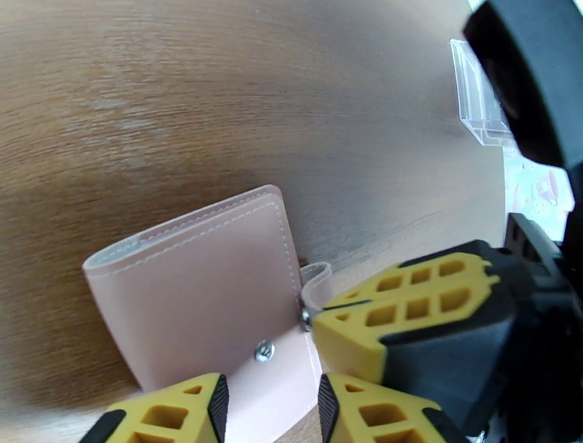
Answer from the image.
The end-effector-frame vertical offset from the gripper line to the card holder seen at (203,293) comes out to 22 mm up.
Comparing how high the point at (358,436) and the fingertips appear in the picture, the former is lower.
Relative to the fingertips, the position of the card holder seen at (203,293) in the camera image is higher.
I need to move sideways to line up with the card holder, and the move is 26 mm to the left.
